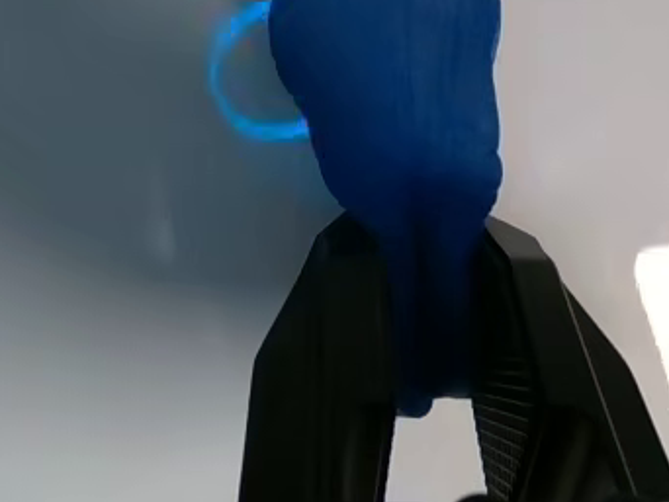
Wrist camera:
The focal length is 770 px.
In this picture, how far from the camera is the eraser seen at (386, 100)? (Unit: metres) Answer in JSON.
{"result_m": 0.124}

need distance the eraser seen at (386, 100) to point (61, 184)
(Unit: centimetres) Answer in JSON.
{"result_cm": 7.7}

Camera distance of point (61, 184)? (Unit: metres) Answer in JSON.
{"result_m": 0.165}

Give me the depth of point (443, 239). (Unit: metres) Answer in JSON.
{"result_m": 0.124}

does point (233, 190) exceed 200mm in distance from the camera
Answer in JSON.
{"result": false}

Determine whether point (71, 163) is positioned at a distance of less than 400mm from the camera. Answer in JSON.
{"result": true}

